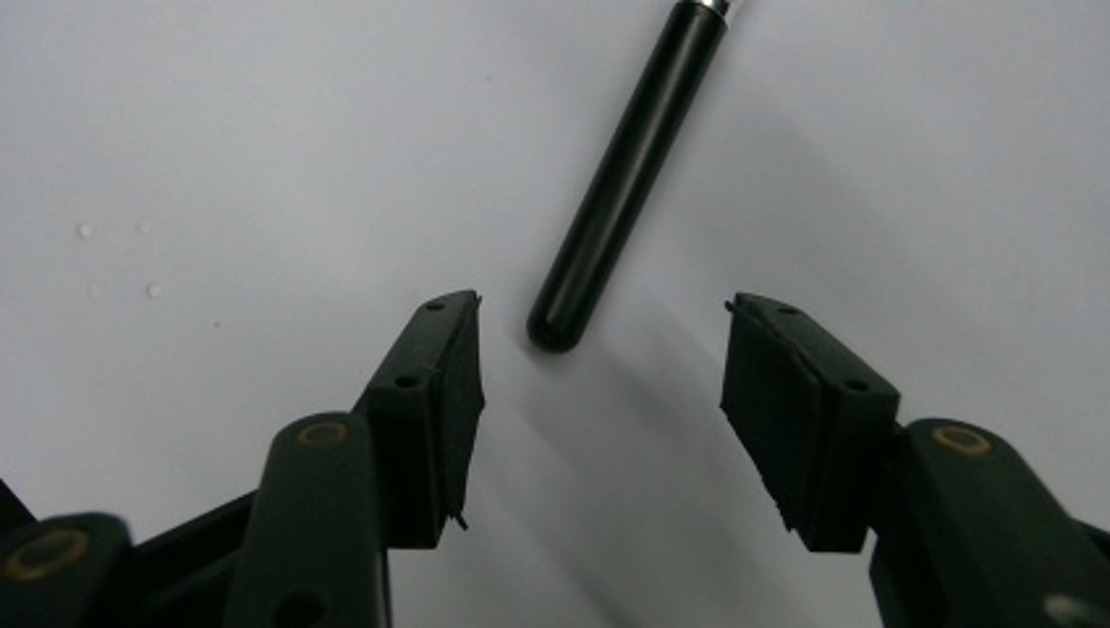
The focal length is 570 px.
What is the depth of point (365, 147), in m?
0.127
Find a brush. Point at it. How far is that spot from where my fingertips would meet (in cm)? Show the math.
Where the fingertips would meet: at (599, 347), depth: about 11.2 cm
Brush: at (626, 168), depth: about 11.3 cm
Ahead = object depth - fingertip depth = 11.3 - 11.2 = 0.1 cm
Right of the fingertips: about 0.6 cm
Down from the fingertips: about -3.5 cm
Distance = sqrt(ahead^2 + right^2 + down^2) = sqrt(0.1^2 + 0.6^2 + (-3.5)^2) = 3.6 cm
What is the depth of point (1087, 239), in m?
0.118
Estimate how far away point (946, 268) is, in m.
0.119
